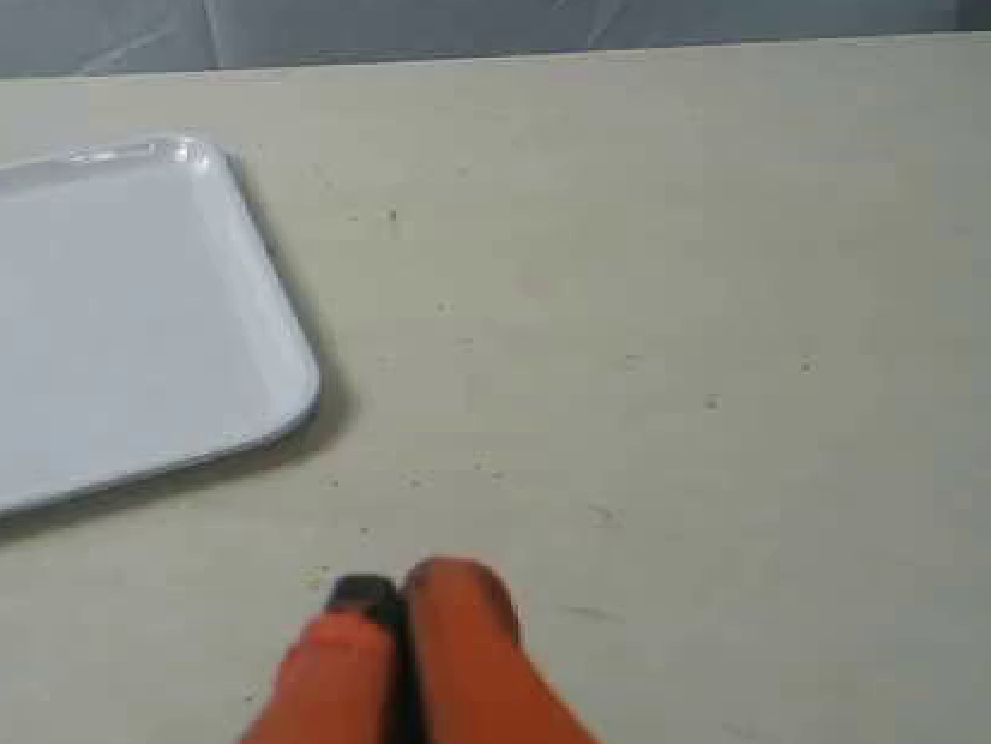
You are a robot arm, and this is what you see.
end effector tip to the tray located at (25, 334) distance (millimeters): 388
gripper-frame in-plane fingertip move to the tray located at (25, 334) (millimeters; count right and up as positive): [-145, -90]
